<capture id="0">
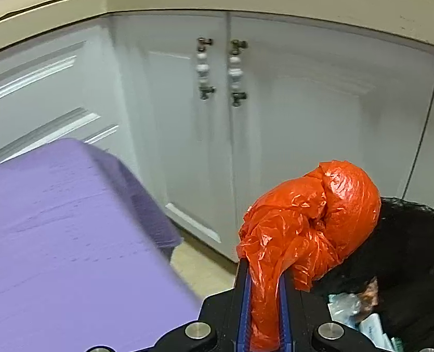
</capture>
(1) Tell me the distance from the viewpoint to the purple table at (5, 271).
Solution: 212 mm
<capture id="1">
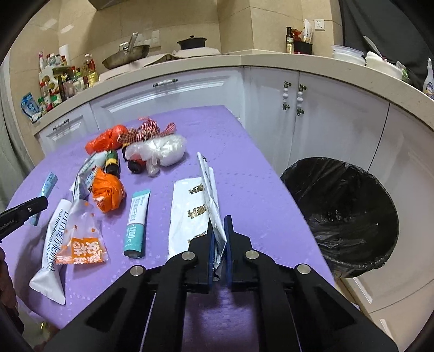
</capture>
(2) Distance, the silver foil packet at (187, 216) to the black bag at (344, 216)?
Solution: 409 mm
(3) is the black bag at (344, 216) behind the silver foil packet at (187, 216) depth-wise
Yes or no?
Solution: yes
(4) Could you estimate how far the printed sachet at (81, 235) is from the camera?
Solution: 116 mm
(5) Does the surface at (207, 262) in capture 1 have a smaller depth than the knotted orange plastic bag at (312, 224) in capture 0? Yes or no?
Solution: yes
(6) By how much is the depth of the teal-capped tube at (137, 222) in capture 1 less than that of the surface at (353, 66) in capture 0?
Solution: 250 mm
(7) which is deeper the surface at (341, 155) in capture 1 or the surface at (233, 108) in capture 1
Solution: the surface at (233, 108) in capture 1
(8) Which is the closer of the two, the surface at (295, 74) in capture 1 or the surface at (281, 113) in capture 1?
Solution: the surface at (295, 74) in capture 1
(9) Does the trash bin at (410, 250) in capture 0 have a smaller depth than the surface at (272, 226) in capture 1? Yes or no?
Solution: no
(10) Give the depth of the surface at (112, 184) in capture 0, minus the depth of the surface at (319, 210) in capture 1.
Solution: -78 mm
